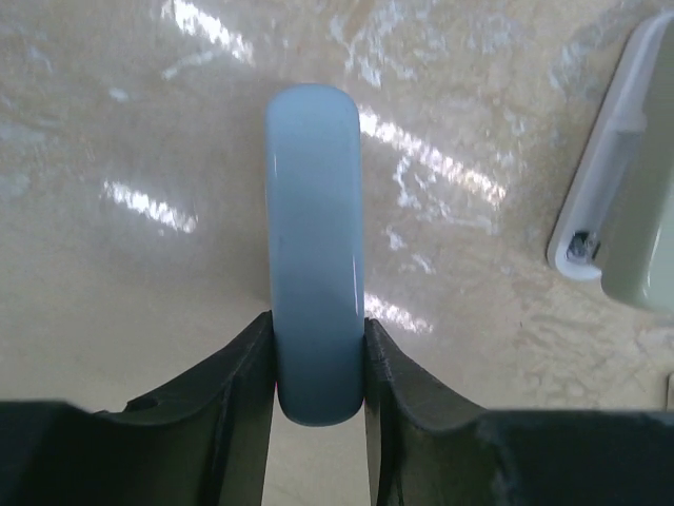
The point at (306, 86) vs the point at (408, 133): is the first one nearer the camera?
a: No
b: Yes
b
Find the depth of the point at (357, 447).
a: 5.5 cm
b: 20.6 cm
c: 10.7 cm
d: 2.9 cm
b
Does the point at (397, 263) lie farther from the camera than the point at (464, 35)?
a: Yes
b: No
a
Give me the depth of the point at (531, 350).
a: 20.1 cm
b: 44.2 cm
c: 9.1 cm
a
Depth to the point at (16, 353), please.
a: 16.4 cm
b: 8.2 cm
a
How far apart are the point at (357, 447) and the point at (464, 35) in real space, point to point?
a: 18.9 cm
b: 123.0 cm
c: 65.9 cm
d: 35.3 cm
a
